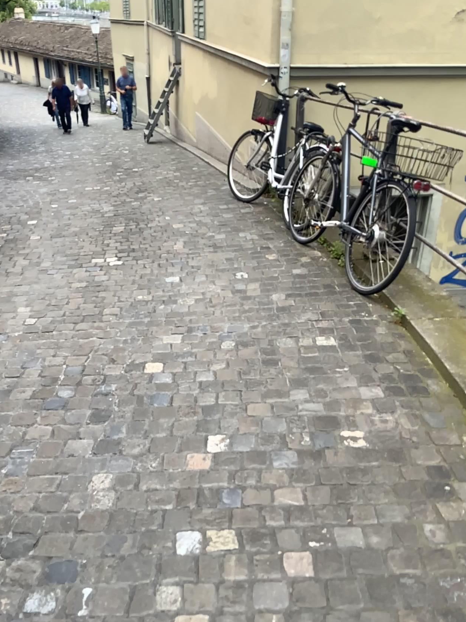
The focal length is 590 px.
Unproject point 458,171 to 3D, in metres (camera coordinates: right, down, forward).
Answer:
(1.25, -0.77, 3.27)

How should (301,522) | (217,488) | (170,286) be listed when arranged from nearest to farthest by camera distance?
1. (301,522)
2. (217,488)
3. (170,286)

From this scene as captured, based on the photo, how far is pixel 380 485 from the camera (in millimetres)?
2044

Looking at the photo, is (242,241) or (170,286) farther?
(242,241)

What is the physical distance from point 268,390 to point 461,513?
38.8 inches

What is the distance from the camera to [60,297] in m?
3.77

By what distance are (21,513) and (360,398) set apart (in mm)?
1420

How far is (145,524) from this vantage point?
190 centimetres

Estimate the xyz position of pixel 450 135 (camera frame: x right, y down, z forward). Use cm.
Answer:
(123, -100, 337)

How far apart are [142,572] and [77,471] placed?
1.82 ft

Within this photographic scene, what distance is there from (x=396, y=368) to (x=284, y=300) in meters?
0.97

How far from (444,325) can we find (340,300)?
649 millimetres

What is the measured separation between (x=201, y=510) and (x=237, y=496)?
137 millimetres

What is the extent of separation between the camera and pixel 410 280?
145 inches

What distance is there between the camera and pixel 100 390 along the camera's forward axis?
2679 mm

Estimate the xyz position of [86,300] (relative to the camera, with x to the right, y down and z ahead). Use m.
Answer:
(-0.92, -0.07, 3.70)

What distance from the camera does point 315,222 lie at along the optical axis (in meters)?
4.41

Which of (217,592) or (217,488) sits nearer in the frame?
(217,592)

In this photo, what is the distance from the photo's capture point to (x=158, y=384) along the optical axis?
2713 millimetres

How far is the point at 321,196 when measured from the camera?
14.4 ft

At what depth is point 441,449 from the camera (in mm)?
2229

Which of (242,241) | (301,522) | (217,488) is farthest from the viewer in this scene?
(242,241)

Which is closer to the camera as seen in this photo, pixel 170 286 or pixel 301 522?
pixel 301 522
